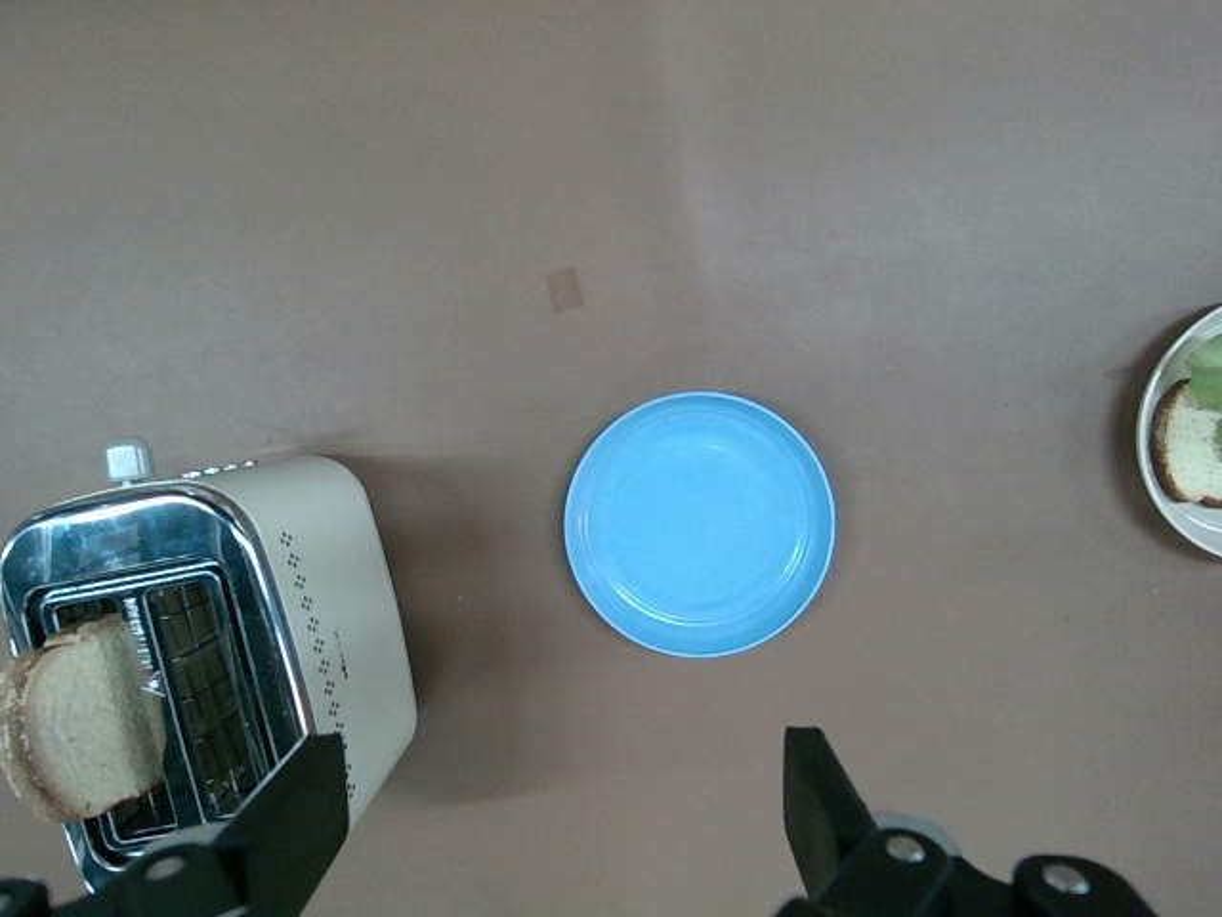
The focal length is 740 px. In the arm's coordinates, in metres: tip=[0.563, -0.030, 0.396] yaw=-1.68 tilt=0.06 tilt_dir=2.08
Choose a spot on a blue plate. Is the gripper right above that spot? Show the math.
Blue plate: pixel (697, 511)
Spot straight below the gripper: (628, 485)
Error right in the picture: about 0.052 m
Error up in the picture: about -0.021 m
Picture right, in the arm's axes = (cos(yaw), sin(yaw)) = (cos(-1.68), sin(-1.68)) = (-0.109, -0.994)
Picture up, in the arm's axes = (-sin(yaw), cos(yaw)) = (0.994, -0.109)
Move = error right * picture right + error up * picture up = 0.052 * (-0.109, -0.994) + (-0.021) * (0.994, -0.109) = (-0.027, -0.049) m
Goal = tip + move = (0.563, -0.030) + (-0.027, -0.049) = (0.536, -0.079) m
Length of the move = sqrt((-0.027)^2 + (-0.049)^2) = 0.056 m
Lined up (within 0.02 m)? 0.056 >= 0.02, so no
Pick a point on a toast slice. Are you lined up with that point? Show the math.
Toast slice: pixel (83, 734)
Spot straight below the gripper: (628, 485)
Error right in the picture: about -0.283 m
Error up in the picture: about -0.098 m
Picture right, in the arm's axes = (cos(yaw), sin(yaw)) = (cos(-1.68), sin(-1.68)) = (-0.109, -0.994)
Picture up, in the arm's axes = (-sin(yaw), cos(yaw)) = (0.994, -0.109)
Move = error right * picture right + error up * picture up = -0.283 * (-0.109, -0.994) + (-0.098) * (0.994, -0.109) = (-0.067, 0.292) m
Goal = tip + move = (0.563, -0.030) + (-0.067, 0.292) = (0.496, 0.262) m
Length of the move = sqrt((-0.067)^2 + 0.292^2) = 0.300 m
Lined up (within 0.02 m)? 0.300 >= 0.02, so no
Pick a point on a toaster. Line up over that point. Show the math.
Toaster: pixel (243, 572)
Spot straight below the gripper: (628, 485)
Error right in the picture: about -0.201 m
Error up in the picture: about -0.018 m
Picture right, in the arm's axes = (cos(yaw), sin(yaw)) = (cos(-1.68), sin(-1.68)) = (-0.109, -0.994)
Picture up, in the arm's axes = (-sin(yaw), cos(yaw)) = (0.994, -0.109)
Move = error right * picture right + error up * picture up = -0.201 * (-0.109, -0.994) + (-0.018) * (0.994, -0.109) = (0.004, 0.202) m
Goal = tip + move = (0.563, -0.030) + (0.004, 0.202) = (0.567, 0.172) m
Length of the move = sqrt(0.004^2 + 0.202^2) = 0.202 m
Lined up already (within 0.02 m)? 0.202 >= 0.02, so no
